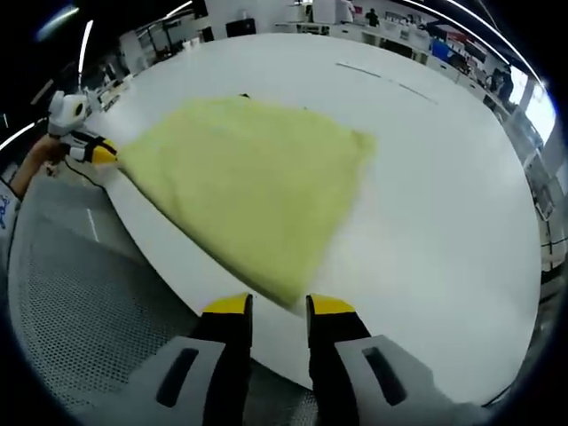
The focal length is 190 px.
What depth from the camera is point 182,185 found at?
0.185 m

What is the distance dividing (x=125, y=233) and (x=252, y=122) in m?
0.228

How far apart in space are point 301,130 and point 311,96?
11.2 cm

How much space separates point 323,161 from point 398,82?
40.6 centimetres

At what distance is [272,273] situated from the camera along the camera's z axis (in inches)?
5.29

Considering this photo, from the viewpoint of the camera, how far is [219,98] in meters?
0.287

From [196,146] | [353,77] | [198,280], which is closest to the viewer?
[198,280]

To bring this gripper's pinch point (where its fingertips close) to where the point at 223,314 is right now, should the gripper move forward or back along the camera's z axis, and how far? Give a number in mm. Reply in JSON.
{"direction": "back", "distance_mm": 46}

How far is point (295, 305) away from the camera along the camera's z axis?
127 millimetres

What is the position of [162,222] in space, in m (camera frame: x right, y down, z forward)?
(-0.127, 0.009, 0.174)

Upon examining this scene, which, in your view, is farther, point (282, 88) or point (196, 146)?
point (282, 88)

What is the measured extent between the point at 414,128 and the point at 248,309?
32.5 centimetres

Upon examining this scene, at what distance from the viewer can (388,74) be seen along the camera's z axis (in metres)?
0.345

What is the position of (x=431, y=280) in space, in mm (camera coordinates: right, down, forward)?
(137, 61, 121)

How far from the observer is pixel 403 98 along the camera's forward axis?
27.2 cm

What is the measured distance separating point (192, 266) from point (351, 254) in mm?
137

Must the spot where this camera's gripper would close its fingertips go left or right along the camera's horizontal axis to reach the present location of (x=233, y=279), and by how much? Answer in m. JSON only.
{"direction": "left", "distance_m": 0.049}

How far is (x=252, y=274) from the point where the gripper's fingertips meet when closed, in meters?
0.035

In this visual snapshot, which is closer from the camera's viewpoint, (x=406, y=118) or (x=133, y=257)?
(x=133, y=257)

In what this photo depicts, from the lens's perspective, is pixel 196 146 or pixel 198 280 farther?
pixel 196 146

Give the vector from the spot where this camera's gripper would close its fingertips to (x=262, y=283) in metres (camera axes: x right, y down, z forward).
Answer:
(-0.025, -0.003, 0.007)

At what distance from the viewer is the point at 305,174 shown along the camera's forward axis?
17.8 cm

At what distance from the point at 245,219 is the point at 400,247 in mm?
140

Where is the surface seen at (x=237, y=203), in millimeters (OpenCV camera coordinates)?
(-39, -9, 167)

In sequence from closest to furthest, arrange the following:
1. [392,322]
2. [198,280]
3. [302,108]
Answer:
[392,322]
[198,280]
[302,108]

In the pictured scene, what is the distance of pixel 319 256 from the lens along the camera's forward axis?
13.8cm

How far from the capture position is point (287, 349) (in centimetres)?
11.3
